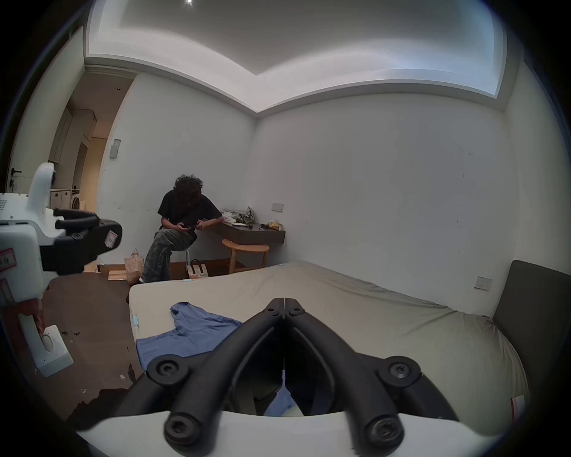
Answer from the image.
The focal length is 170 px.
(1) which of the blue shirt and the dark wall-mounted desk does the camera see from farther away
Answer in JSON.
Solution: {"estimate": "dark wall-mounted desk"}
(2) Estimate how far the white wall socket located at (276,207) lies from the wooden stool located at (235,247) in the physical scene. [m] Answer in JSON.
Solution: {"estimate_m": 0.826}
